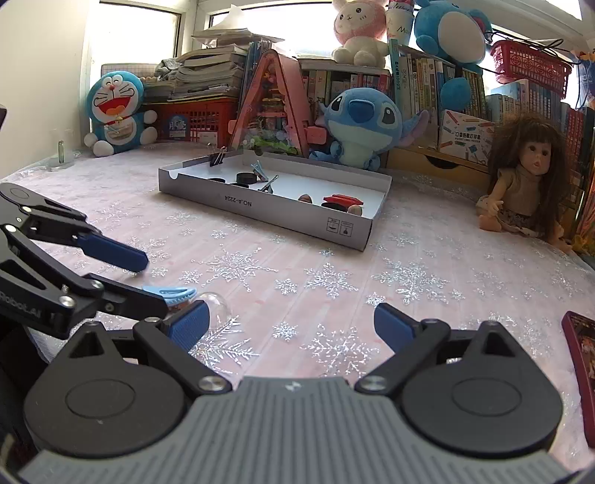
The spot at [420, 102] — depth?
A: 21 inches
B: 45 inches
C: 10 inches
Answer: A
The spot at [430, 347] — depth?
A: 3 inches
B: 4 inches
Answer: A
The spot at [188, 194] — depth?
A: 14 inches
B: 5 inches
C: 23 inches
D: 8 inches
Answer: A
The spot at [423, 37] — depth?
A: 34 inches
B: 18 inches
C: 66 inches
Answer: B
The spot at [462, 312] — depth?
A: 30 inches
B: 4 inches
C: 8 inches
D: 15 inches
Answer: C
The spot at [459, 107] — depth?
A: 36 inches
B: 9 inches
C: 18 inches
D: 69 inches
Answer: C
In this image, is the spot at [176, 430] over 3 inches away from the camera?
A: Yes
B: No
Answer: B
